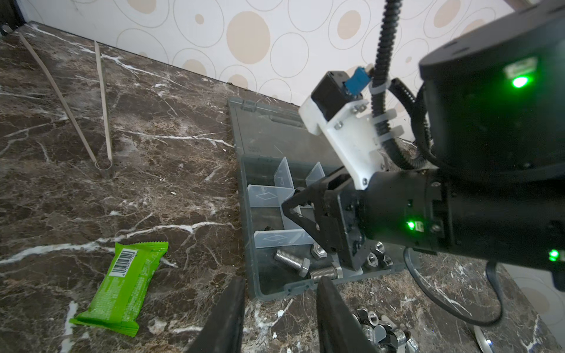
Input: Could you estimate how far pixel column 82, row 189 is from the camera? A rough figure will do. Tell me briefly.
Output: Looks like 0.25 metres.
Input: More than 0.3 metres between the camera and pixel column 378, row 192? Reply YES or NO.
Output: NO.
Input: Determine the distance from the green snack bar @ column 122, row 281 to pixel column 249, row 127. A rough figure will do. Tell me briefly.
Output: About 0.33 metres.
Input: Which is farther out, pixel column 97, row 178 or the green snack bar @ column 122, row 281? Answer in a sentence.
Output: Pixel column 97, row 178 lies farther out.
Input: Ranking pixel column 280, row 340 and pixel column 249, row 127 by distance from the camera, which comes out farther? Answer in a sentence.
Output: My answer is pixel column 249, row 127.
